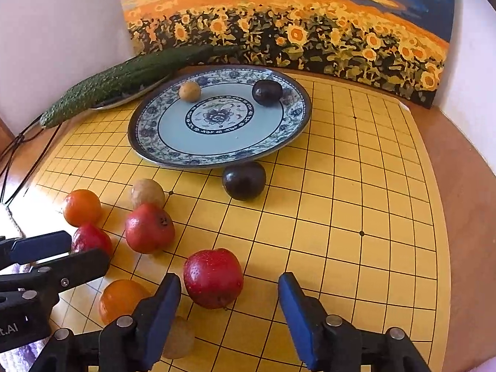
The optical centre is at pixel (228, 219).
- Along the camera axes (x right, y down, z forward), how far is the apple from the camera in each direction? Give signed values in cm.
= (-0.9, 2.8, 10.4)
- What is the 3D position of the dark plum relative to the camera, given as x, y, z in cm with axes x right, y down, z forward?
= (0.8, -2.5, 14.1)
